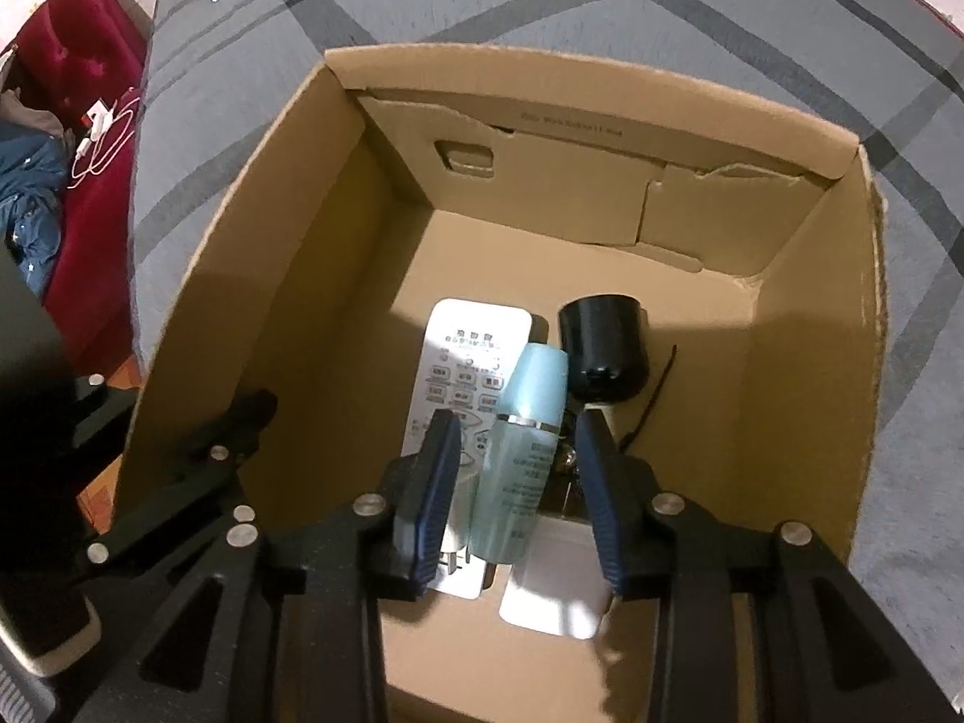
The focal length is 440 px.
Input: Of the two, the pale blue bottle and the grey striped bed cover, which one is farther back?
Output: The grey striped bed cover, by depth.
Input: From this vantage point, how far off is the open cardboard box? Roughly is fine.
Output: 14 centimetres, roughly.
Input: I want to know how far the pale blue bottle @ [522, 442] is from the black round cap @ [601, 346]. Roughly is fine.
Output: Just about 5 centimetres.
